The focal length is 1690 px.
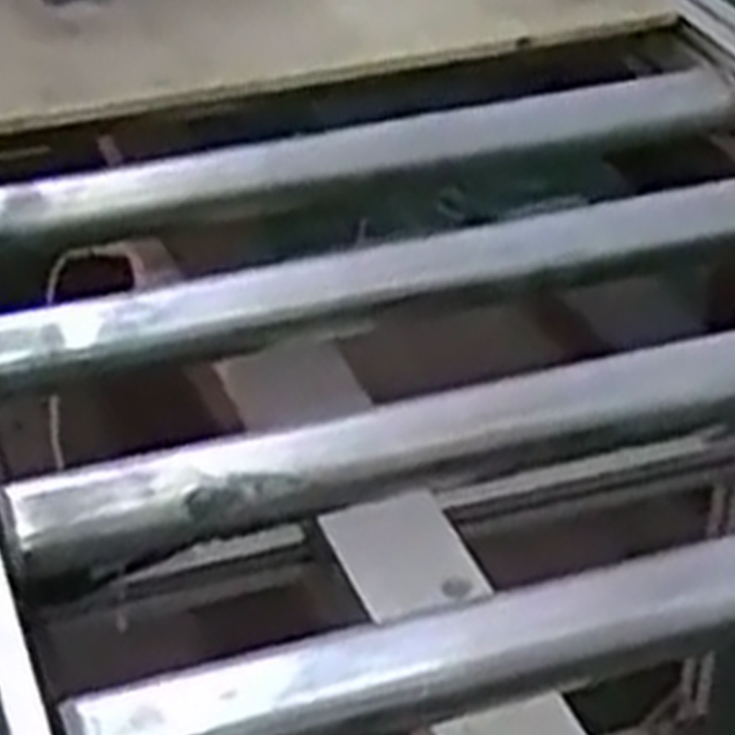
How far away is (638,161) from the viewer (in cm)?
124.5

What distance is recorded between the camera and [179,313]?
97.5 cm

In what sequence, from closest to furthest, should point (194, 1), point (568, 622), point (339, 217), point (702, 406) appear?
point (568, 622)
point (702, 406)
point (339, 217)
point (194, 1)

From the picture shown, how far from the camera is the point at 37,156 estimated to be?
3.697ft

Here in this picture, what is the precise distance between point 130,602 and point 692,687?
567mm

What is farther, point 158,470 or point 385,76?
point 385,76

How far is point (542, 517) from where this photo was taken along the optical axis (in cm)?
129.6

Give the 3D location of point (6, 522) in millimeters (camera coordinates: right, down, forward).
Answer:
(-174, 75, 808)

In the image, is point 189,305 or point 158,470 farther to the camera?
point 189,305

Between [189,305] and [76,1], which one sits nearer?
[189,305]

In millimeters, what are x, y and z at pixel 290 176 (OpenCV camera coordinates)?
(-53, -130, 1141)

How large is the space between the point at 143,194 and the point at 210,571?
0.884ft

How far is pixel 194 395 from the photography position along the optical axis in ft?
3.910

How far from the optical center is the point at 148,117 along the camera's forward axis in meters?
1.147

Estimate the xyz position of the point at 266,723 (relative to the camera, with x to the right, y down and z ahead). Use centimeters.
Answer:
(-4.4, 15.2, 73.3)

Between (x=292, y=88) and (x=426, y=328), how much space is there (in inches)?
7.68

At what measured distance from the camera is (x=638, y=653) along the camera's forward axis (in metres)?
0.797

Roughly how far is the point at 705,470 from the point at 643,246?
1.050ft

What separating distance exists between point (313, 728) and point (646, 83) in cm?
62.9

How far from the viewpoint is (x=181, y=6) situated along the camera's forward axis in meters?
1.310

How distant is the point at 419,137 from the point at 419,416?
1.105 feet

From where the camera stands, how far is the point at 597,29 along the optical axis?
125.5 centimetres

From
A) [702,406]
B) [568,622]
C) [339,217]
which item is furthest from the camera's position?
[339,217]
